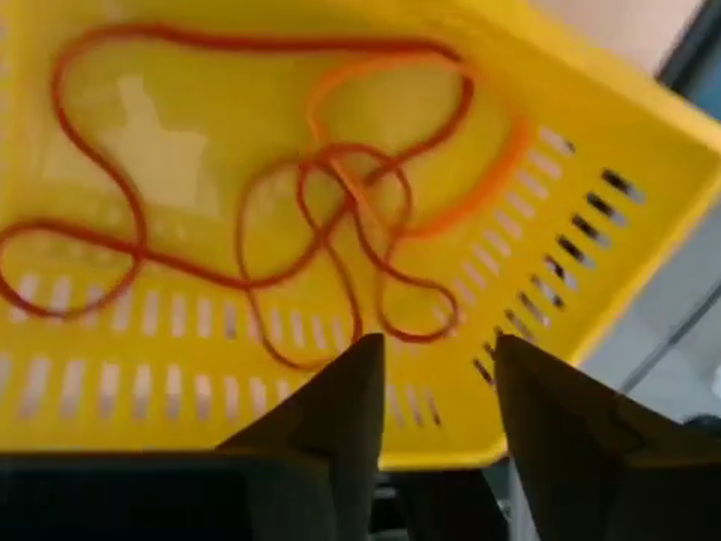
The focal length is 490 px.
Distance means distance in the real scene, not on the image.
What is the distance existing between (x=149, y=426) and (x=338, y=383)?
0.056m

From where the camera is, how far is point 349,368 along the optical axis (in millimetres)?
87

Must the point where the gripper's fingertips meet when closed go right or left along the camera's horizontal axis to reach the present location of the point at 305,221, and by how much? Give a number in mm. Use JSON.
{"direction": "left", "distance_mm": 34}

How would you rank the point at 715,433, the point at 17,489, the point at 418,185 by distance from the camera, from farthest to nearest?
1. the point at 715,433
2. the point at 418,185
3. the point at 17,489

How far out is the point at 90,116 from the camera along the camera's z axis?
0.114 m

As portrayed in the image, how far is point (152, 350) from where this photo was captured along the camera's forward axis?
4.97 inches

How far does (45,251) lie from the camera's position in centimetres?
12.7

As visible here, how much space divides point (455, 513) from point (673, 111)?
16.9 centimetres

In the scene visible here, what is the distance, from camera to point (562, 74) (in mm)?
87

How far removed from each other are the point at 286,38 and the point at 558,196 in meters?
0.082

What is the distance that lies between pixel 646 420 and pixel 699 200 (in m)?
0.065

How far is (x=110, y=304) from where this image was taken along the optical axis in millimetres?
130

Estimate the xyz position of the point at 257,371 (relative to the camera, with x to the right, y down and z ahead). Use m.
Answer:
(-0.028, 0.028, 0.135)

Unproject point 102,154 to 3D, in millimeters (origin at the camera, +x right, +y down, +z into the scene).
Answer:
(-60, -27, 119)

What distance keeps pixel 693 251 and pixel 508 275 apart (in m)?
1.639

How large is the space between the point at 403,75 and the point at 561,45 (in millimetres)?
56

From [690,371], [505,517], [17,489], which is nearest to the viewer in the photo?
[17,489]

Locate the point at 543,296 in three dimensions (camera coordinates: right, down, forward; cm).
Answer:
(5.3, 0.8, 13.6)

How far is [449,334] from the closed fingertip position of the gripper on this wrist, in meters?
0.057

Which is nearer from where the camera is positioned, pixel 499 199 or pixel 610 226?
pixel 610 226

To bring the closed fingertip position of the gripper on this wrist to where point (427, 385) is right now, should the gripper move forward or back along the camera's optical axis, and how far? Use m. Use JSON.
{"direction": "forward", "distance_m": 0.051}

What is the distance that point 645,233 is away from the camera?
112mm

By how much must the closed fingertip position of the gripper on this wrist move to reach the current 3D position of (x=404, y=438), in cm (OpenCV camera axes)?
(-0.6, 2.8, 3.1)

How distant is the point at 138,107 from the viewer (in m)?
0.115

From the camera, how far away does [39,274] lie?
12.6 cm

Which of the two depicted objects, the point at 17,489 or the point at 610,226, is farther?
the point at 610,226

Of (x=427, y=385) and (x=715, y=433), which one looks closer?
(x=427, y=385)
